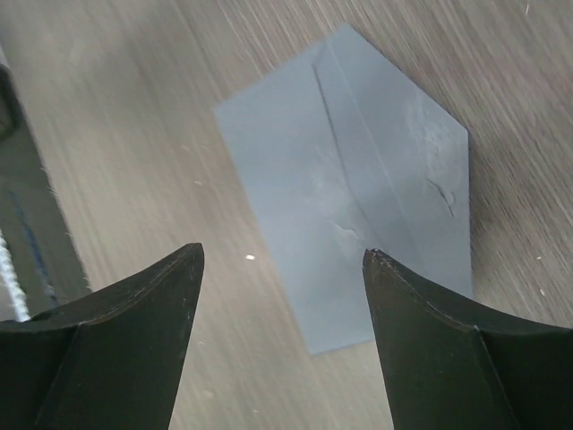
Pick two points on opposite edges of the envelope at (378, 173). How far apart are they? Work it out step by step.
Physical size ≈ 16.4 cm
Edges: (258, 222), (467, 138)
Apparent size = sqrt((467 - 258)^2 + (222 - 138)^2) = 225 px
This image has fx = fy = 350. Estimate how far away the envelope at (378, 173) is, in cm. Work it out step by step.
Depth = focal length * physical size / apparent size = 350 * 16.4 / 225 = 25.5 cm
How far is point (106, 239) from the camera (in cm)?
35.3
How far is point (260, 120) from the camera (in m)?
0.28
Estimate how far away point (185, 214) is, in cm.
31.5
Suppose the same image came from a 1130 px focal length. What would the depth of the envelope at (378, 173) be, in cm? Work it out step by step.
Depth = focal length * physical size / apparent size = 1130 * 16.4 / 225 = 82.4 cm
